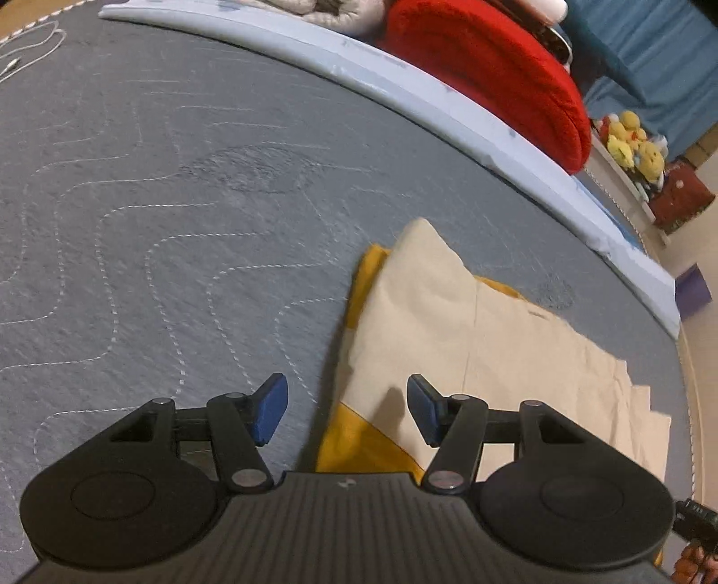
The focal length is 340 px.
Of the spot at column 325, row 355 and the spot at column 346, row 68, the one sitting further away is the spot at column 346, row 68.
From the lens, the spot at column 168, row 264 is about 22.8 cm away.
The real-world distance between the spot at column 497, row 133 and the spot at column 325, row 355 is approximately 59.7 cm.
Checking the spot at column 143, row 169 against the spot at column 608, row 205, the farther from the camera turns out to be the spot at column 608, row 205.
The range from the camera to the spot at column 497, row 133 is 57.4 cm.
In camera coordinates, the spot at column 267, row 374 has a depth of 22.5 cm.
